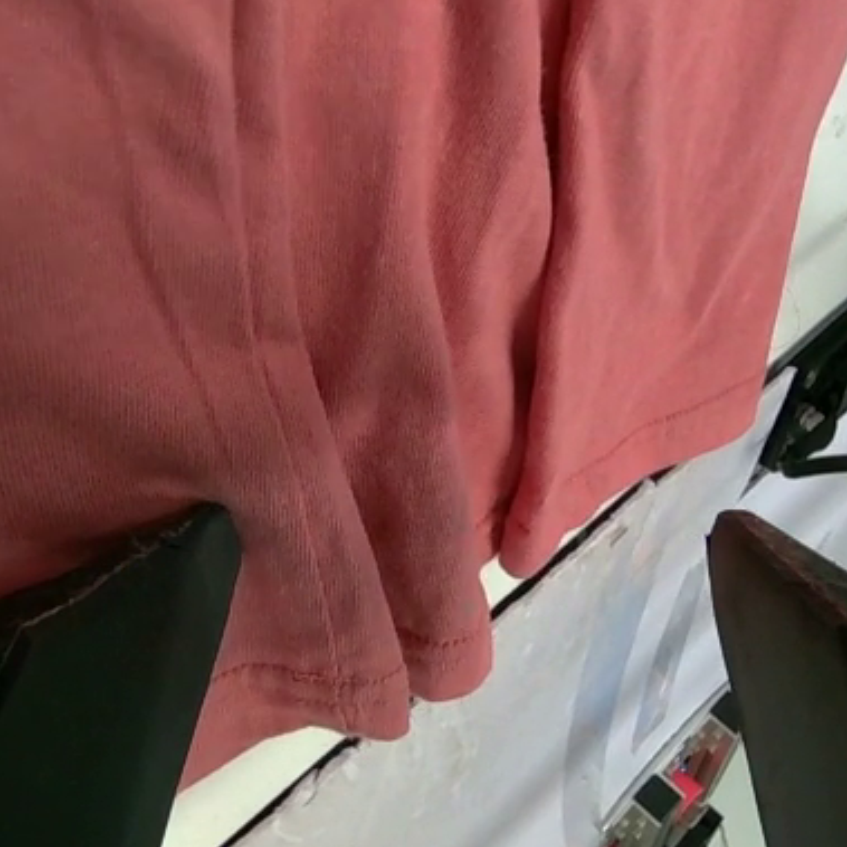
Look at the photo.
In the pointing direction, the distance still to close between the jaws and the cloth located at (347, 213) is 28 mm.
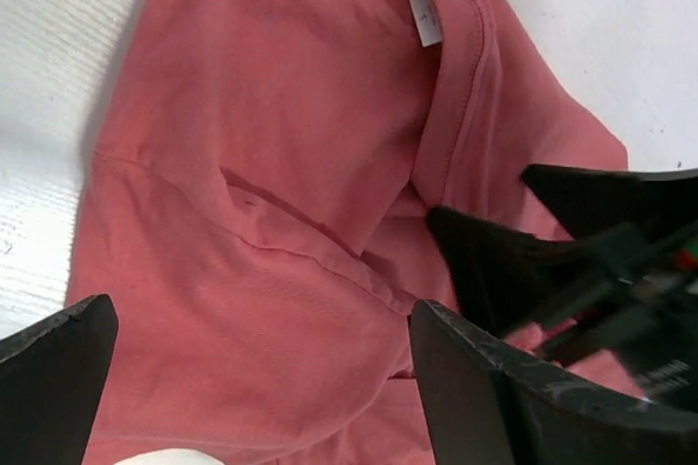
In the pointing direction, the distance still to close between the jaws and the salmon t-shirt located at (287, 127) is 122 mm.
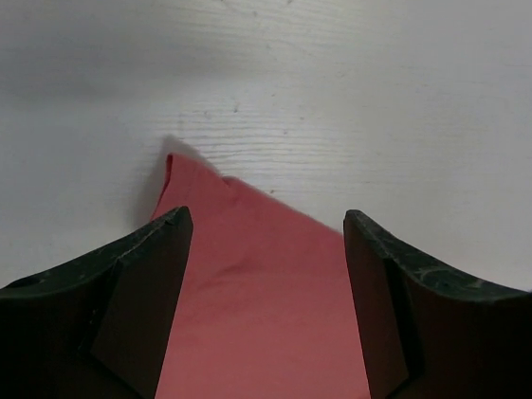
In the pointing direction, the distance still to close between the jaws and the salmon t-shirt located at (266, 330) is 15 mm.
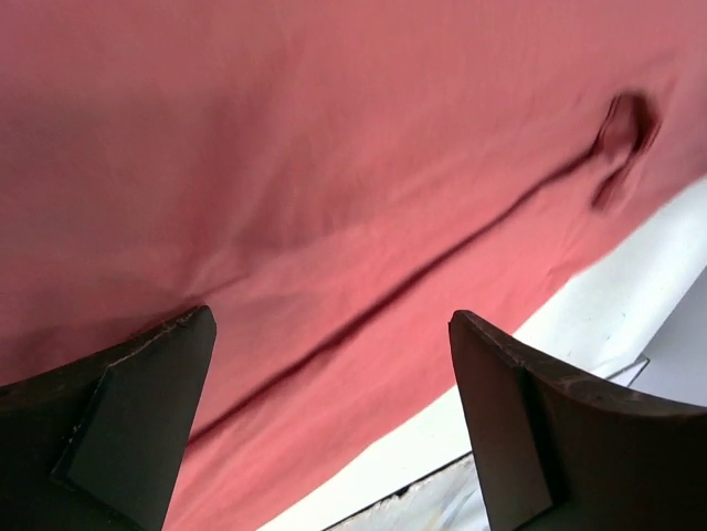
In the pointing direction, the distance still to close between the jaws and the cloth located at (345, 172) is 40 mm.
